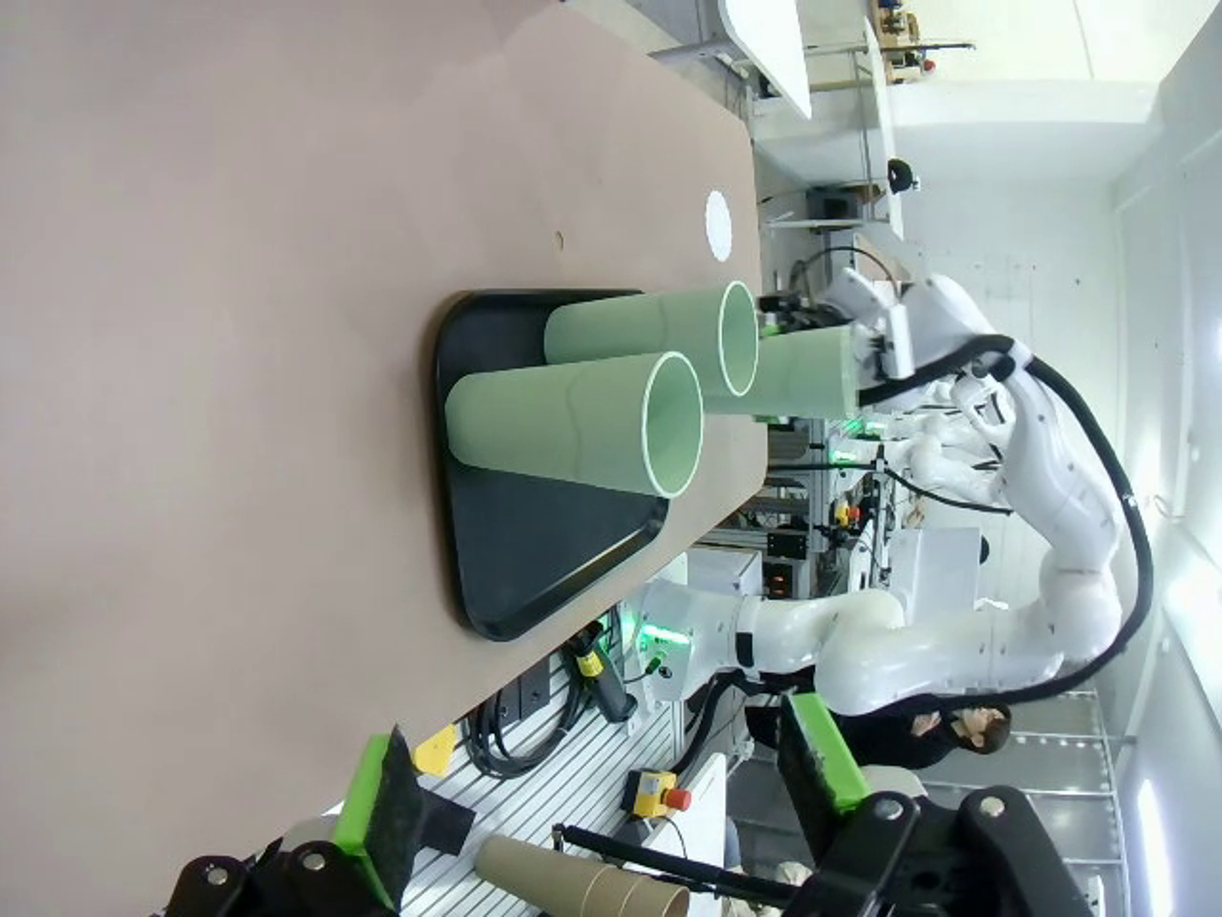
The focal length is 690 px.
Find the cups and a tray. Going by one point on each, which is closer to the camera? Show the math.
Cups: at (573, 415), depth ≈ 40.0 cm
Tray: at (516, 554), depth ≈ 53.6 cm
Comparison: 40.0 < 53.6
Closer to the camera: cups
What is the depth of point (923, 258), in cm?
468.3
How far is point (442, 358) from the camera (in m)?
0.448
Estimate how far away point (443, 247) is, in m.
0.448
